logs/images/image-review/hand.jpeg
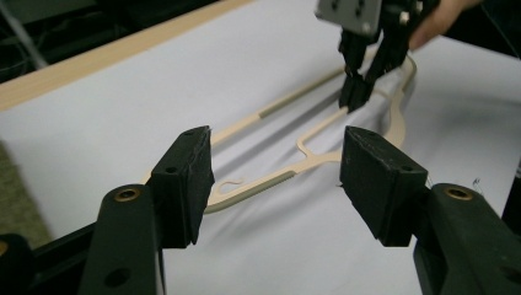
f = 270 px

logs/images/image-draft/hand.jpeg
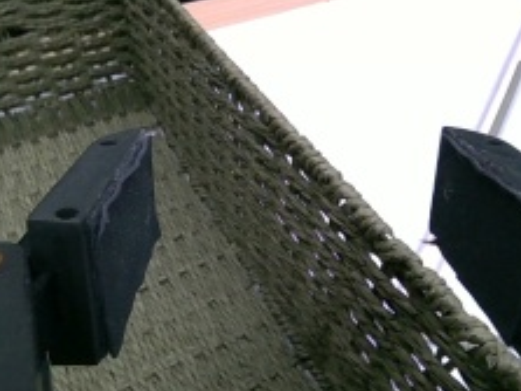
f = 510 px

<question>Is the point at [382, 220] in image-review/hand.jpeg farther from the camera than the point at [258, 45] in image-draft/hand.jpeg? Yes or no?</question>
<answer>no</answer>
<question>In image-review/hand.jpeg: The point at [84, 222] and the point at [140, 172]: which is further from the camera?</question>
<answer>point at [140, 172]</answer>
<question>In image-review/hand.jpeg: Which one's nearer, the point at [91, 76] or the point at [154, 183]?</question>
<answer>point at [154, 183]</answer>
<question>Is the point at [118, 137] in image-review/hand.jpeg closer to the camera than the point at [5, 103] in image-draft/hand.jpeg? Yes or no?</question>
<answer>yes</answer>
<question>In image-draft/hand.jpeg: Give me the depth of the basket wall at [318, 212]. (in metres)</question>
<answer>0.184</answer>
